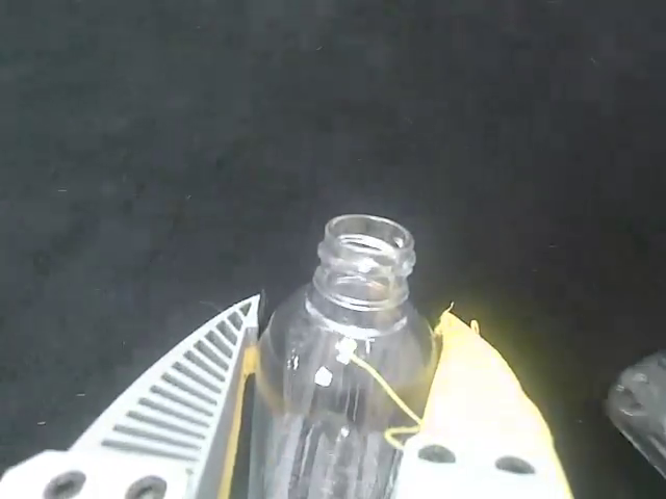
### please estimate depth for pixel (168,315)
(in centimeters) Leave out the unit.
20.3

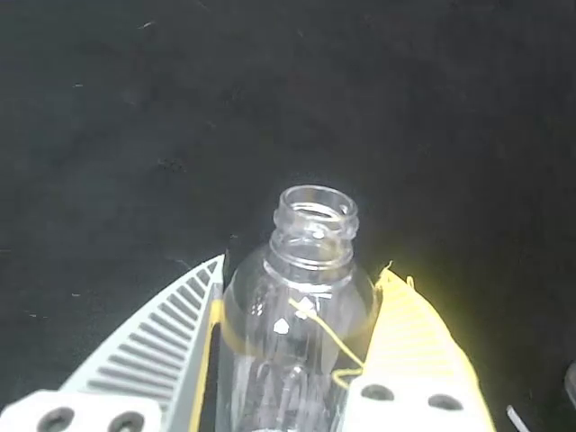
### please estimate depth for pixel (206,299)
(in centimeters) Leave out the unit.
11.3

